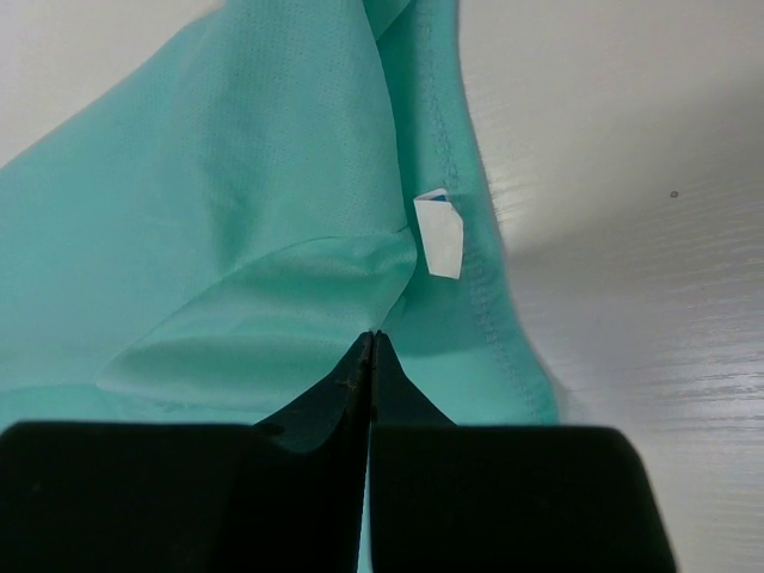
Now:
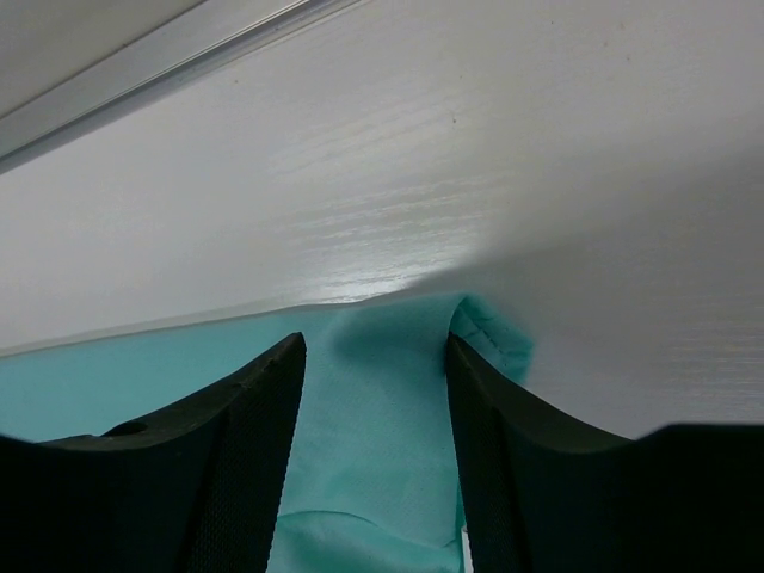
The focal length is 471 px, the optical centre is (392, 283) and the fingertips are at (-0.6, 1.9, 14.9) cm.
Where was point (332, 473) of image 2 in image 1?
[275, 213]
